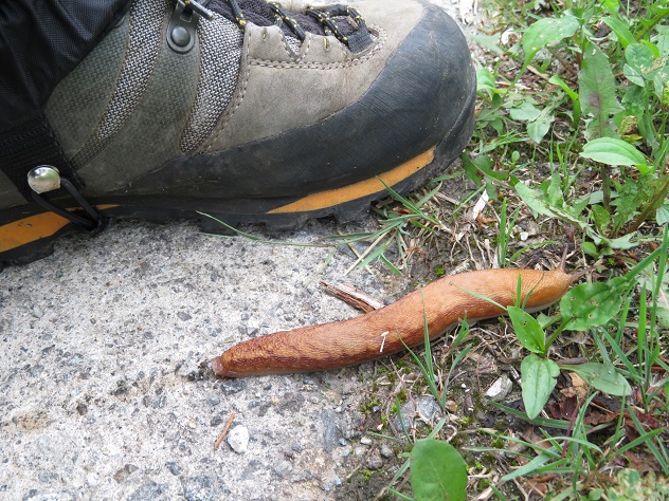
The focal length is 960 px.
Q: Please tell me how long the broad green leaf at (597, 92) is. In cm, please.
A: 4.2
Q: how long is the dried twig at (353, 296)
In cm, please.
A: 2.8
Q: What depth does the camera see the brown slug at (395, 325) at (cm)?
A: 36.9
